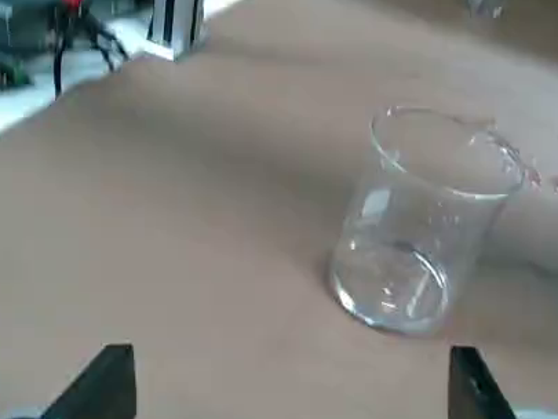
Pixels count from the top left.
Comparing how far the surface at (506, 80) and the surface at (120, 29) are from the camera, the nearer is the surface at (120, 29).
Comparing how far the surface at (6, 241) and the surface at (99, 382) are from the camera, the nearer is the surface at (99, 382).
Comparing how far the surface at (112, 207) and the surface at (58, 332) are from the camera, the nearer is the surface at (58, 332).
